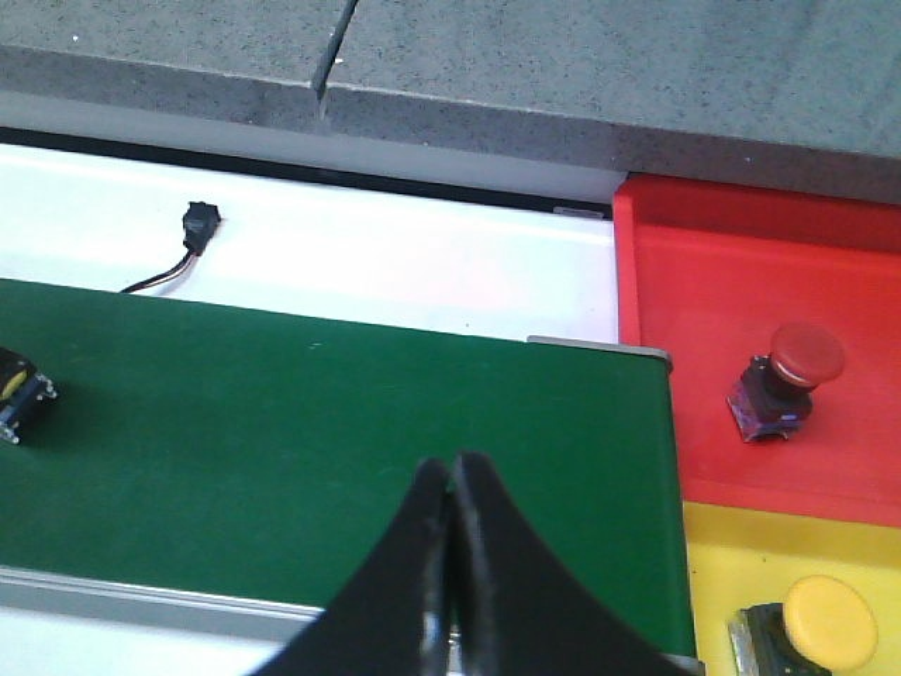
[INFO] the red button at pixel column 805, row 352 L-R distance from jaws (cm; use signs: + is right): 19
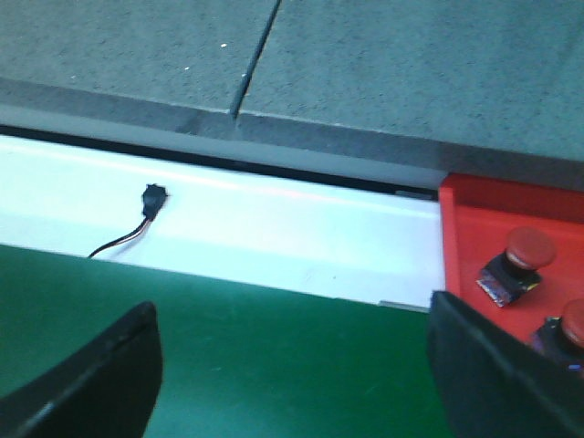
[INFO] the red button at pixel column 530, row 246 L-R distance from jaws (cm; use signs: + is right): 19
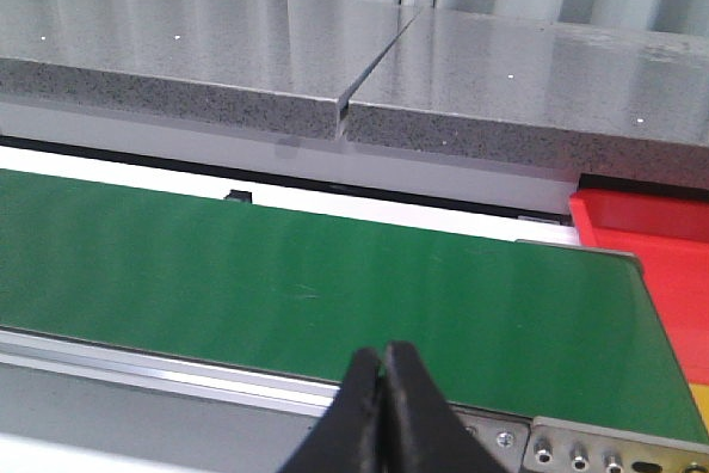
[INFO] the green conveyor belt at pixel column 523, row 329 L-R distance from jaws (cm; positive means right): 7
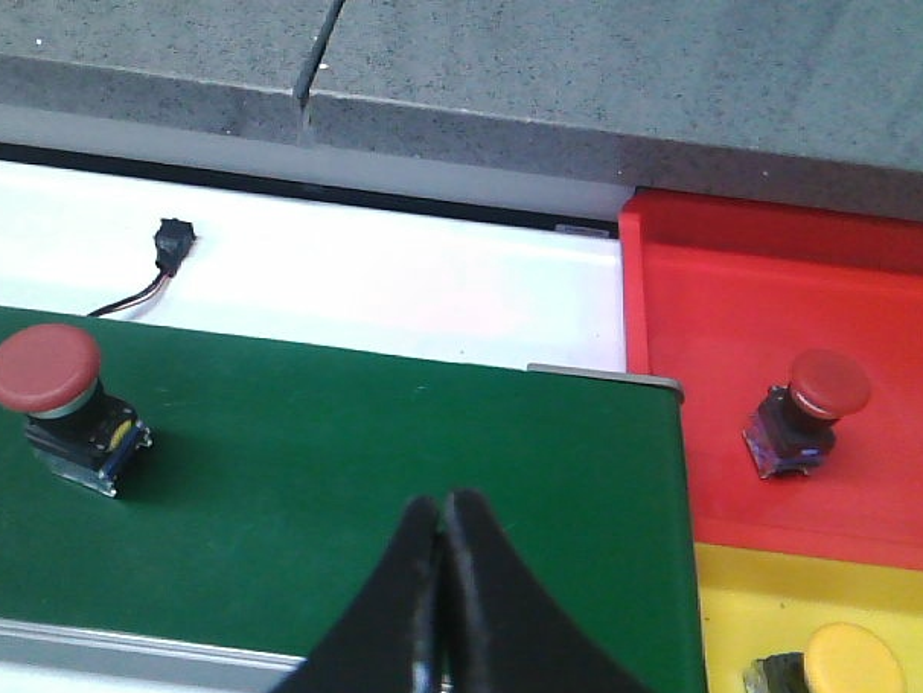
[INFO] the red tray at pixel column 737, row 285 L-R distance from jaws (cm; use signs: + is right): 20
